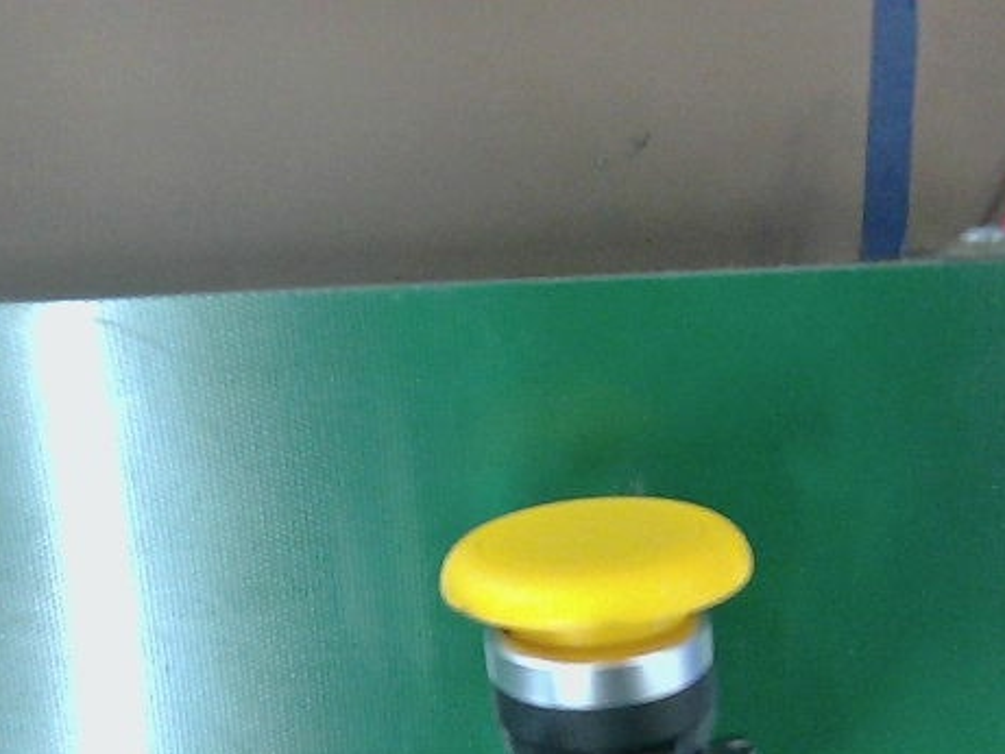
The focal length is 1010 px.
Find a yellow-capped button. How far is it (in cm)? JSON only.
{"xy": [578, 576], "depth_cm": 13.2}
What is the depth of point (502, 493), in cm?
17.2
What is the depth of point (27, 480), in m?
0.170
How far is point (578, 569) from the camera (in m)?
0.134
